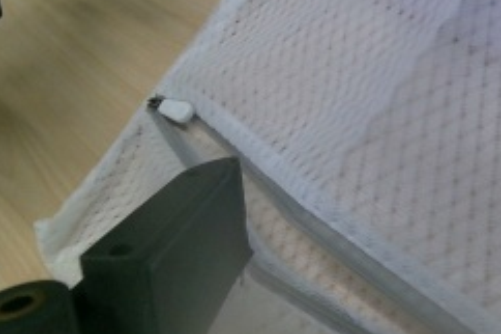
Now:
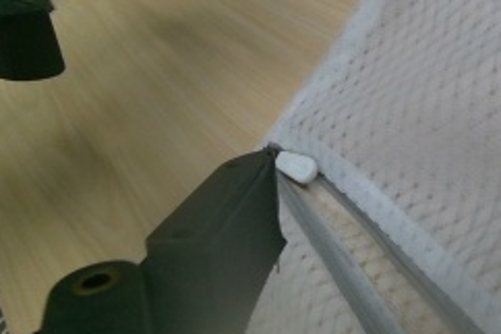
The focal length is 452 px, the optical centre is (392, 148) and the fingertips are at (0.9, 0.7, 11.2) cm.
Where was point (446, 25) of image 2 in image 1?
out of view
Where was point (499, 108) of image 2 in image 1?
[334, 58]
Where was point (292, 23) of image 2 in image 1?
[182, 3]
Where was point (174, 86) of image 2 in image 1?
[74, 55]
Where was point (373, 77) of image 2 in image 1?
[242, 40]
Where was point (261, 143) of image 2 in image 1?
[149, 96]
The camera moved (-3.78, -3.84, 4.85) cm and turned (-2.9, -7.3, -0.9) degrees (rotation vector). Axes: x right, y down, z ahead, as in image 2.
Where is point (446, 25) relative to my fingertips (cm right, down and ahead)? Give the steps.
Match in image 1: out of view, so can't triangulate
Depth by eye ≈ 17.8 cm
Right of the camera = (x - centre x) * depth / focal length = (446 - 392) * 17.8 / 452 = 2.1 cm
Down from the camera = (y - centre y) * depth / focal length = (25 - 148) * 17.8 / 452 = -4.8 cm
Offset = (right, down, depth) - fingertips = (2.1, -4.8, 17.8) - (0.9, 0.7, 11.2) = (1.2, -5.5, 6.6) cm
Between the fingers? no
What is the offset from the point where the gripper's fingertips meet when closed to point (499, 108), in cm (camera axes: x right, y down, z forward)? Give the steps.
Match in image 1: (334, 58)
Lens distortion: small
Corrected for the turn = (334, 58) rotated by (2.9, 7.3, 0.9) degrees = (393, 34)
Shift in x = 393 - 499 = -106 px
Pixels from centre = 393 - 392 = 1 px
Depth = (focal length * move right - pixels from centre * move ahead) / shift = (452 * (-3.78) - 1 * 4.85) / (-106) = (-1708.56 - 4.85) / (-106) = -1713.41 / (-106) = 16.2 cm
Right of the camera = (x - centre x) * depth / focal length = (499 - 392) * 16.2 / 452 = 3.8 cm
Down from the camera = (y - centre y) * depth / focal length = (108 - 148) * 16.2 / 452 = -1.4 cm
Offset = (right, down, depth) - fingertips = (3.8, -1.4, 16.2) - (0.9, 0.7, 11.2) = (2.9, -2.1, 5.0) cm
Between the fingers? no
